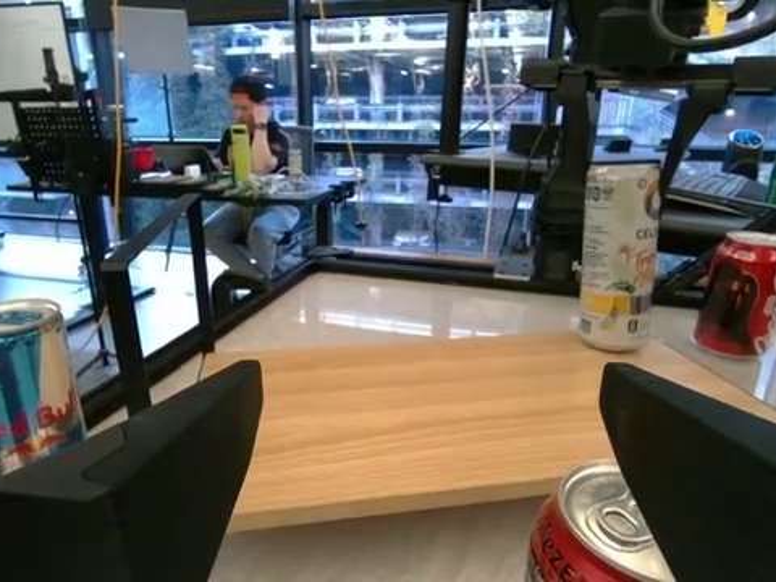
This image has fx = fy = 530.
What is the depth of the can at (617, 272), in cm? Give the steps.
Real size ≈ 15.1 cm
Edges: (613, 351), (623, 164)
Size in pixels = √((623 − 613)² + (351 − 164)²) = 187 px
Distance = focal length × real size ÷ size in pixels = 530 × 15.1 ÷ 187 = 42.8 cm
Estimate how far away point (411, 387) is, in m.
0.389
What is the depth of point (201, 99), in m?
3.491
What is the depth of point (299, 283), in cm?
76.6
